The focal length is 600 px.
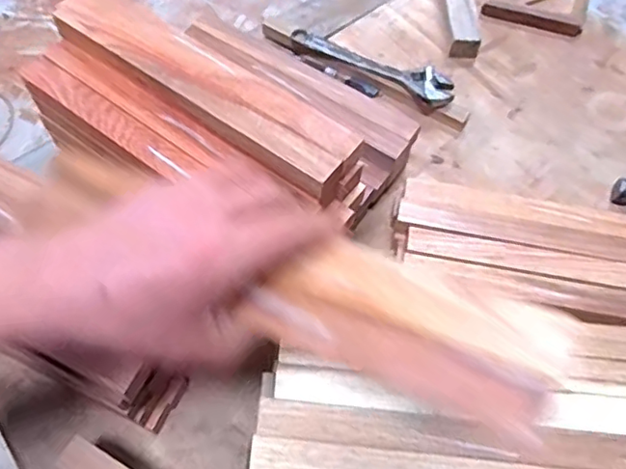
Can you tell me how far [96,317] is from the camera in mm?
271

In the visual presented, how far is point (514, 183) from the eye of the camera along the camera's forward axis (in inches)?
30.68

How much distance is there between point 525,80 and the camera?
865 mm

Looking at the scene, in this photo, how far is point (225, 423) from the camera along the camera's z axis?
24.26 inches

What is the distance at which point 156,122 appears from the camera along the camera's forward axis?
54.5 cm

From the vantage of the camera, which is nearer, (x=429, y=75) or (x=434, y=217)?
(x=434, y=217)

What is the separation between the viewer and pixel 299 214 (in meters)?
0.307

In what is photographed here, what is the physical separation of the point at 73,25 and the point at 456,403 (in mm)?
484

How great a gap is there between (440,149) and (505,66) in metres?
0.183

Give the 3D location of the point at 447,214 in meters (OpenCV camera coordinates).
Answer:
(0.146, -0.022, 0.676)

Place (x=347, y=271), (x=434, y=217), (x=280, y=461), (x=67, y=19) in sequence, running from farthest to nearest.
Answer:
1. (x=434, y=217)
2. (x=67, y=19)
3. (x=280, y=461)
4. (x=347, y=271)

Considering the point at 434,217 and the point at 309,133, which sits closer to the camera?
the point at 309,133

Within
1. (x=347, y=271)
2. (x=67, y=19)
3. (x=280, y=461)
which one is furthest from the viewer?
(x=67, y=19)

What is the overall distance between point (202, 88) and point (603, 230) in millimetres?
462

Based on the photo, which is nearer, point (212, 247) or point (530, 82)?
point (212, 247)

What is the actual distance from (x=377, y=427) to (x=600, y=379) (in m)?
0.186

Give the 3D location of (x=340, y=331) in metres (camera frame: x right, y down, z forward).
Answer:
(0.014, 0.050, 0.314)

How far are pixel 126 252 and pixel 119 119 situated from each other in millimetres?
312

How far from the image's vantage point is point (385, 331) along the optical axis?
30.8 centimetres

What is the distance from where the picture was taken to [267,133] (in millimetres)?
507

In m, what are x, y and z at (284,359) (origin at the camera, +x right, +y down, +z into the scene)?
(-0.025, 0.105, 0.505)

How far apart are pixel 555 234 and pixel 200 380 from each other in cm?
41.5

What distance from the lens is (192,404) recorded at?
0.624 meters
